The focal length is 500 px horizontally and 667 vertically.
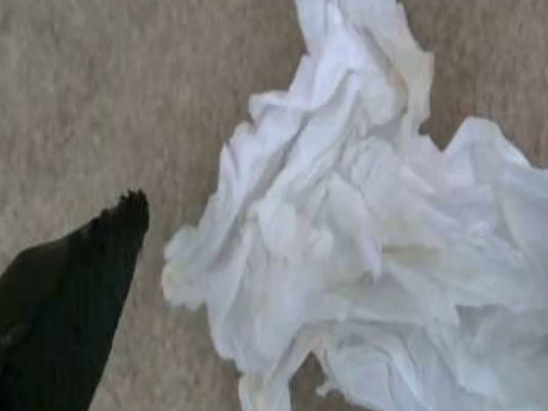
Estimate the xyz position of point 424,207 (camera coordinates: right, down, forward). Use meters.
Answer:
(0.035, 0.000, 0.112)

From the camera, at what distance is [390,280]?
11.4cm

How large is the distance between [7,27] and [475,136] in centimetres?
13.2

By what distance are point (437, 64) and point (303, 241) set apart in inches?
1.94

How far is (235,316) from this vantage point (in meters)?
0.125

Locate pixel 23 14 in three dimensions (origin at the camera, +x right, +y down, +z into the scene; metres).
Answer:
(-0.071, -0.041, 0.147)

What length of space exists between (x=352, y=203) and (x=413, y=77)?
2.7 cm

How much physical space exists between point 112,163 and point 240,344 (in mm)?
56

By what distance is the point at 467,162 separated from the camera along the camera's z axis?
4.38 inches

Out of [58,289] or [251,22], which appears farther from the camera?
[251,22]

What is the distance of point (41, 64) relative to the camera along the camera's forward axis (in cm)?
14.7

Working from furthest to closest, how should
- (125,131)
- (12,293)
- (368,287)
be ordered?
(125,131), (368,287), (12,293)

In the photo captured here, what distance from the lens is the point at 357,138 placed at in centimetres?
11.8

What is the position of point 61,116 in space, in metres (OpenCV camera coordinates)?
(-0.061, -0.019, 0.147)

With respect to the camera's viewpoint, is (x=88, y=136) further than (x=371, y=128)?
Yes

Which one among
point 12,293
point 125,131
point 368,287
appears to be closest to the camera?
point 12,293

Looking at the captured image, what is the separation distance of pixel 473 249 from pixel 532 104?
1.42 inches

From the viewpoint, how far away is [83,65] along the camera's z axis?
5.69 inches

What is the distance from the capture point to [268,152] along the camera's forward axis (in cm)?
12.2

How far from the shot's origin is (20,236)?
0.153 m

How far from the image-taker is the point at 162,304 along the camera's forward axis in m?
0.146

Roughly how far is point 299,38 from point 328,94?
2.0 cm

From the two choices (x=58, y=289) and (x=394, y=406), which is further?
(x=394, y=406)
